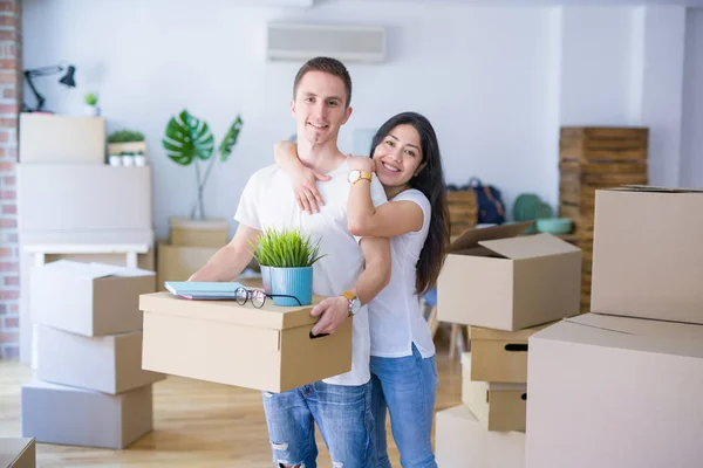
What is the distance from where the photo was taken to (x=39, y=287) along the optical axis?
3.57 meters

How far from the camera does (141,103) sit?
579cm

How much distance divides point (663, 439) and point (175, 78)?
16.4ft

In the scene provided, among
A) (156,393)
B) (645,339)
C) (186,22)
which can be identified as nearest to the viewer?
(645,339)

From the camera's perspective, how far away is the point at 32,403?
3.55 m

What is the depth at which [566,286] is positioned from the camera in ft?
9.11

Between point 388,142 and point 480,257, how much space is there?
0.67 m

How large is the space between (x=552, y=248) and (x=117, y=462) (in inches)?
78.7

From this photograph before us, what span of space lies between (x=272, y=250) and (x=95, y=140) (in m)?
3.83

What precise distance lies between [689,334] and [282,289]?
0.81 meters

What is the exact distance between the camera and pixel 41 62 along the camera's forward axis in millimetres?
5625

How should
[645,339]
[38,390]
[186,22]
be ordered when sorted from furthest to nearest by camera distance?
[186,22]
[38,390]
[645,339]

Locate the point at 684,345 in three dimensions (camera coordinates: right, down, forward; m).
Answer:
(0.62, 0.21, 1.49)

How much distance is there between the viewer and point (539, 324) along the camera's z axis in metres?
2.67

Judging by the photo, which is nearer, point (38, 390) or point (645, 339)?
point (645, 339)

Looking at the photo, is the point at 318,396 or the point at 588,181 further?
the point at 588,181

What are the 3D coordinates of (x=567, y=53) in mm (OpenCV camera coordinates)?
(1653, -1384, 6148)

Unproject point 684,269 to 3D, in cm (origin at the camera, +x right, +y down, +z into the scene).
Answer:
(70, 7, 168)

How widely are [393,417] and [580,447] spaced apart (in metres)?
0.62

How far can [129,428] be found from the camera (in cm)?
360

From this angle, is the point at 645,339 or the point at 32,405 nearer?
the point at 645,339

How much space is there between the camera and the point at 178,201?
5.89m

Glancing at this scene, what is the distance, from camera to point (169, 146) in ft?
17.8
